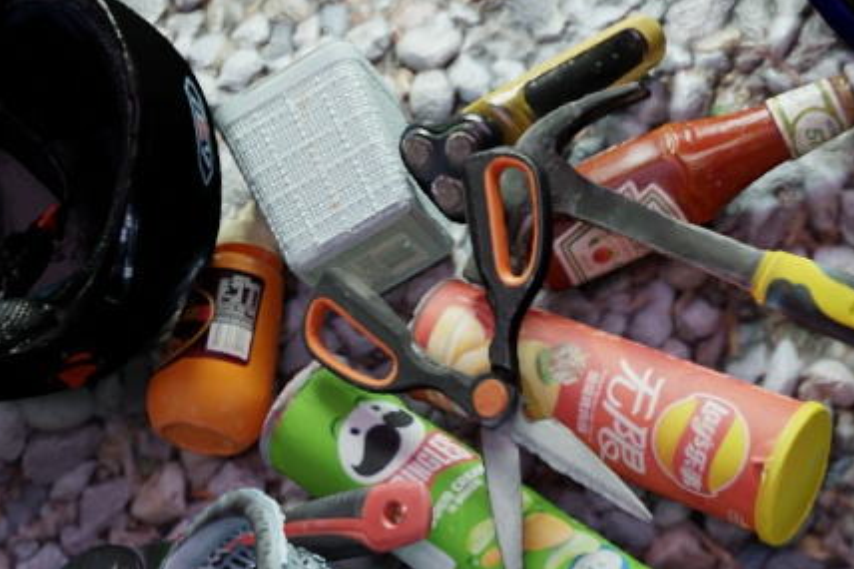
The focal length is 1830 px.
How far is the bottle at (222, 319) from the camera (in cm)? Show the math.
Edge pixels: (261, 213), (160, 437)
Physical size across the view ≈ 13.7 cm
Size in the image = √((261 - 160)² + (437 - 213)²) = 246 px
Distance = focal length · physical size / size in the image = 1830 · 13.7 / 246 = 101.9 cm
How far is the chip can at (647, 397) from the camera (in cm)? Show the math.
Edge pixels: (412, 333), (824, 475)
Physical size across the view ≈ 22.0 cm
Size in the image = √((824 - 412)² + (475 - 333)²) = 436 px
Distance = focal length · physical size / size in the image = 1830 · 22.0 / 436 = 92.3 cm
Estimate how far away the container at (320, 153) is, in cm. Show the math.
Edge pixels: (283, 69), (394, 288)
Physical size across the view ≈ 13.5 cm
Size in the image = √((394 - 283)² + (288 - 69)²) = 246 px
Distance = focal length · physical size / size in the image = 1830 · 13.5 / 246 = 100.4 cm
